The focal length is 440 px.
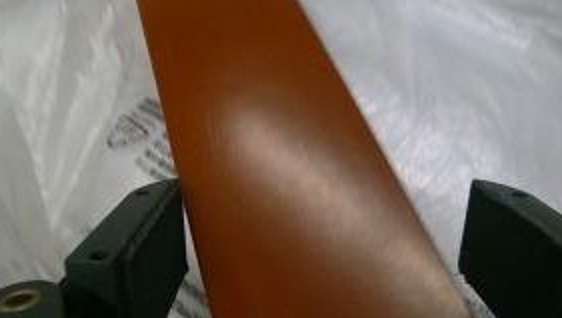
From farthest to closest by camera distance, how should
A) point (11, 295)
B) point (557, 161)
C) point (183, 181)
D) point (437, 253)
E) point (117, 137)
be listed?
point (117, 137), point (557, 161), point (183, 181), point (437, 253), point (11, 295)

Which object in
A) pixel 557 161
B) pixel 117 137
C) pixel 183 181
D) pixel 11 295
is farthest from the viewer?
pixel 117 137

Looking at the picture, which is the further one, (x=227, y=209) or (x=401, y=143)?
(x=401, y=143)

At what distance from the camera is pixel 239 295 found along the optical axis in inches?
3.47

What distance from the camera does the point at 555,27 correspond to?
0.626 feet

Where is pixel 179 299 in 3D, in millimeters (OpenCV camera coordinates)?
(-30, 42, 127)

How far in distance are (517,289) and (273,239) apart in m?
0.049

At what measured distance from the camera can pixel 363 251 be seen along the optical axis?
89mm

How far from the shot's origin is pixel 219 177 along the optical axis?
0.348ft

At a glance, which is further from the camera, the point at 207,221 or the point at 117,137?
the point at 117,137

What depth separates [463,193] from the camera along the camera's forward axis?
0.512 feet

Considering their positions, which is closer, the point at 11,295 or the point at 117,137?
the point at 11,295

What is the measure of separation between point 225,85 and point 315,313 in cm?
7.3

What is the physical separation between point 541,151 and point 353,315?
11.9cm

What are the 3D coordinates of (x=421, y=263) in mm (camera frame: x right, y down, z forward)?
(28, 21, 86)

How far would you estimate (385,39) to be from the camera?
0.202m

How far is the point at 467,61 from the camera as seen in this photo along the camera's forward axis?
191 millimetres

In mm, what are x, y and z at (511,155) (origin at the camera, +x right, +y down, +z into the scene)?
(86, -1, 162)

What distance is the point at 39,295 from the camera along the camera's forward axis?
64 mm

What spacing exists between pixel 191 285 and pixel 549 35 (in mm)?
182

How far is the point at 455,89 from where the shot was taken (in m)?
0.183

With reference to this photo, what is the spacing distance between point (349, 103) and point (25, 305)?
84mm

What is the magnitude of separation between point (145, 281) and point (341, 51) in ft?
0.498
